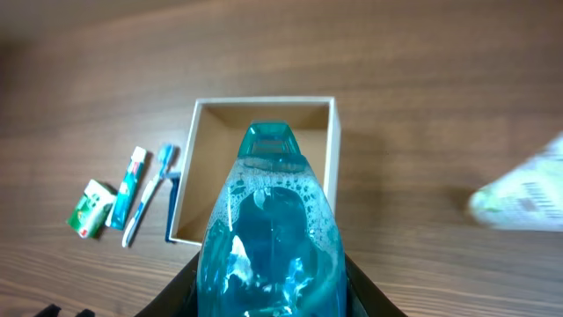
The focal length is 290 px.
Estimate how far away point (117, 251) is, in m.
0.483
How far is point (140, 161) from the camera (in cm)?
49.9
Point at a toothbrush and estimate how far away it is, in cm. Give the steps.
Position in the image: (167, 151)
Edges: (126, 247), (170, 144)
Apparent span = √((170 − 126)² + (247 − 144)²) = 112 px
Real span ≈ 18.9 cm
Distance from the camera = focal length × real span ÷ apparent span = 290 × 18.9 ÷ 112 = 48.9 cm
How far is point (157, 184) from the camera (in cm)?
49.7
